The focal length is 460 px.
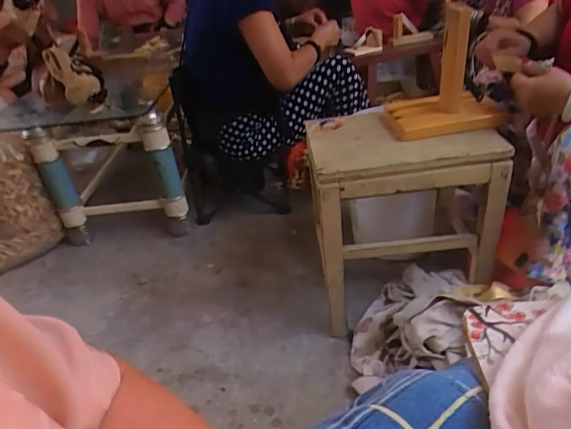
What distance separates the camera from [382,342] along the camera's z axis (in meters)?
1.033

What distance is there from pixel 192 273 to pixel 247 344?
40.1 centimetres

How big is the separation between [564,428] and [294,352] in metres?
0.828

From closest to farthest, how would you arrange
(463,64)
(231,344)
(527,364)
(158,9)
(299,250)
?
(527,364) → (463,64) → (231,344) → (299,250) → (158,9)

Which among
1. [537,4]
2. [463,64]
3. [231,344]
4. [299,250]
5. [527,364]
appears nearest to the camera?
[527,364]

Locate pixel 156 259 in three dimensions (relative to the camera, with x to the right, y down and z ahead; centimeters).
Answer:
(-42.5, 15.0, 153.3)

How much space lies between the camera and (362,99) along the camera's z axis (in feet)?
4.784

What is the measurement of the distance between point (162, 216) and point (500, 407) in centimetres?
130.9

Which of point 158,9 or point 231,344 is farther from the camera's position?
point 158,9

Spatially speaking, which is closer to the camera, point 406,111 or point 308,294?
point 406,111

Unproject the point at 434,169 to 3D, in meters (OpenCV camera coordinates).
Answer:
(0.284, -0.086, 0.865)

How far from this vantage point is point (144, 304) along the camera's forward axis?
137.1 cm

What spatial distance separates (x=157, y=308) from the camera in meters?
1.348

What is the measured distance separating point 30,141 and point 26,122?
6.5cm

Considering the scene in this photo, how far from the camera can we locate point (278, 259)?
144.4 cm

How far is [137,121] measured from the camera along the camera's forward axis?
1322 mm

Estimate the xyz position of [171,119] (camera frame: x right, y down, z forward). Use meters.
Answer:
(-0.468, -0.388, 1.907)

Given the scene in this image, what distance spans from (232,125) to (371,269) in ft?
1.960

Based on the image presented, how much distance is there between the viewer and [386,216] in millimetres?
1304

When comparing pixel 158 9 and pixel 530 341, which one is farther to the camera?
pixel 158 9

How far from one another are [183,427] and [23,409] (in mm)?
120

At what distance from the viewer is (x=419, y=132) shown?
0.933 meters

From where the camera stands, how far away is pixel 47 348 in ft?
0.727
